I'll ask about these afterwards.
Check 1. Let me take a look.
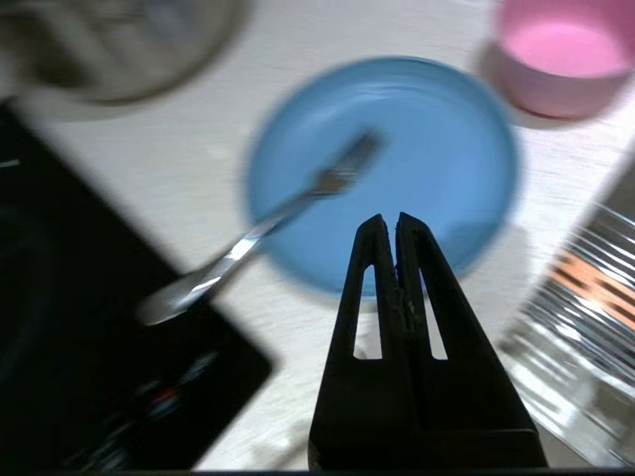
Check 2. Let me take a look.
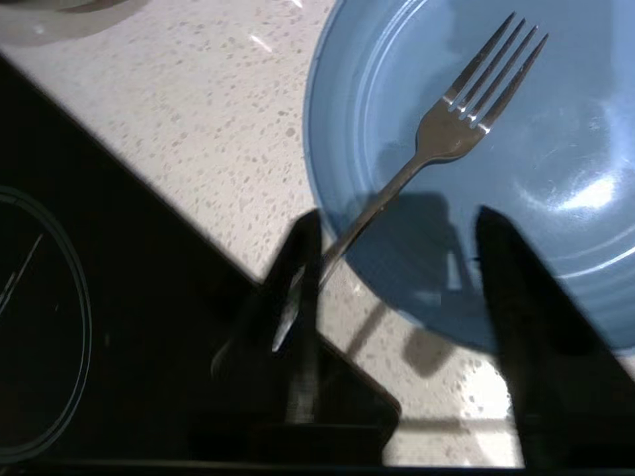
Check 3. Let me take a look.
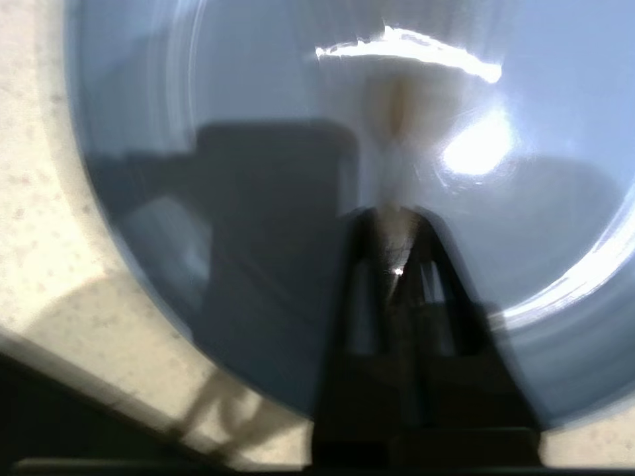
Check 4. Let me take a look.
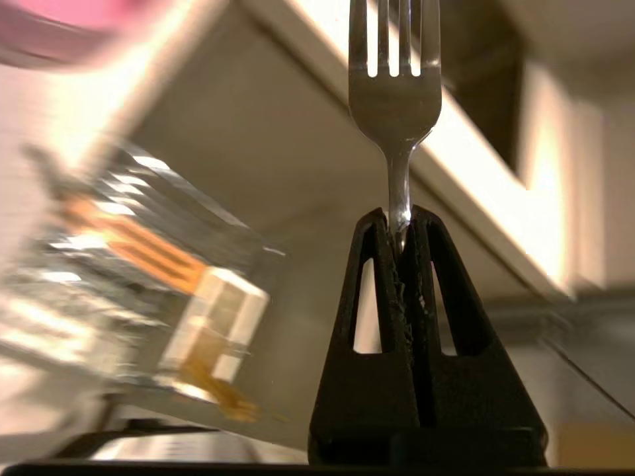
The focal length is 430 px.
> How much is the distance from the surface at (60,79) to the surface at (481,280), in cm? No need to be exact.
68 cm.
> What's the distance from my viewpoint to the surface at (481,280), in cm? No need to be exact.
76 cm.
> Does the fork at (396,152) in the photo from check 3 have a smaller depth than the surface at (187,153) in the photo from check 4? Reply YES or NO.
YES.
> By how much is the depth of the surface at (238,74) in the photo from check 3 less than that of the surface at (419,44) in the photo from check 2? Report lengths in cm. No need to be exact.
6 cm.
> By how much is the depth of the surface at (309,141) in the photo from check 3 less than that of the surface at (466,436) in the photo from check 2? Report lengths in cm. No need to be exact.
6 cm.
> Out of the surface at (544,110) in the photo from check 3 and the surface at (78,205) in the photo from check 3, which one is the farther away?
The surface at (78,205) in the photo from check 3.
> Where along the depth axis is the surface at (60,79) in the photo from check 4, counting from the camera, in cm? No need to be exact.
49 cm.
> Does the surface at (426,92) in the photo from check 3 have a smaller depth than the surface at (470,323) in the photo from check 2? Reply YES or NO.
YES.
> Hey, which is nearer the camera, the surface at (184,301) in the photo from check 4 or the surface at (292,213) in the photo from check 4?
The surface at (184,301) in the photo from check 4.
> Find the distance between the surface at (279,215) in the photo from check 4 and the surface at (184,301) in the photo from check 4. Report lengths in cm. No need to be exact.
21 cm.
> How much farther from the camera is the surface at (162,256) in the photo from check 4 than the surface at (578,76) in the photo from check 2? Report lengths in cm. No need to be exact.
41 cm.
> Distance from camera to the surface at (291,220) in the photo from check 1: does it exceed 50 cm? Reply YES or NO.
NO.
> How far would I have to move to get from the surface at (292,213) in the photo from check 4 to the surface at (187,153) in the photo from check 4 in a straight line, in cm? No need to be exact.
18 cm.
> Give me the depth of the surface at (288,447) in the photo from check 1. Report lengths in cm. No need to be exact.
26 cm.
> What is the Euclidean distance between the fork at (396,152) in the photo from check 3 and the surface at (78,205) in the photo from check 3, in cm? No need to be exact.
10 cm.
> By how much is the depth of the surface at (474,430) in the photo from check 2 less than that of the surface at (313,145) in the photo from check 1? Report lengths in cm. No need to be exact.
15 cm.
